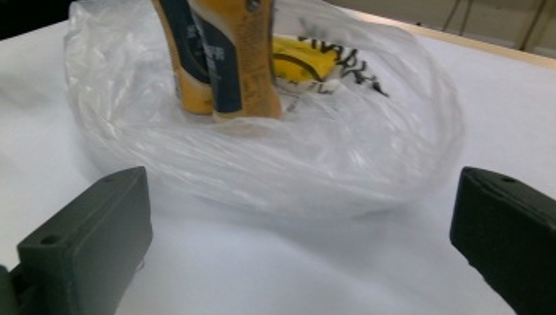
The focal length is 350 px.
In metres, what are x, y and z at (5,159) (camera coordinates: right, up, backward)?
(-0.238, -0.001, -0.293)

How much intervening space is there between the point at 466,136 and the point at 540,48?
138.7 cm

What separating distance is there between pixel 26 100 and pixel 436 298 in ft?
1.38

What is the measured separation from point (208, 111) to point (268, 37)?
0.08m

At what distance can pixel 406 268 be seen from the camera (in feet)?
0.67

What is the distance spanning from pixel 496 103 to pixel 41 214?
0.39 meters

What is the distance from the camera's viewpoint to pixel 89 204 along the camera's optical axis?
0.241 feet

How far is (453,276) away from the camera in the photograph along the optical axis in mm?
200

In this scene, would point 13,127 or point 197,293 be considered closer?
point 197,293

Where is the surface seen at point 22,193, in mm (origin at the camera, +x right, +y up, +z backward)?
(-199, -28, -261)

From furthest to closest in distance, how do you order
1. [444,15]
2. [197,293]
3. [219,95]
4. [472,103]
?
[444,15], [472,103], [219,95], [197,293]

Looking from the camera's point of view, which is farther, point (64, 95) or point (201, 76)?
point (64, 95)

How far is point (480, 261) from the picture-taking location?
0.277 feet

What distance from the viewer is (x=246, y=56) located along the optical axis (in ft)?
0.75

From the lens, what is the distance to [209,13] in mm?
208

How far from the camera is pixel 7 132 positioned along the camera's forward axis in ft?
1.05

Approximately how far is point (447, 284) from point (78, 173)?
277 mm

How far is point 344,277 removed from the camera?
202 millimetres

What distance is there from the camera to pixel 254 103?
25.4cm

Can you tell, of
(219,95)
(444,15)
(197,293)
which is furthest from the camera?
(444,15)

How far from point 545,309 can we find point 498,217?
0.76 inches

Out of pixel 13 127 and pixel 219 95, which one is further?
pixel 13 127

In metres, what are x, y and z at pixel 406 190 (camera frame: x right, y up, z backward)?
(0.085, -0.022, -0.230)
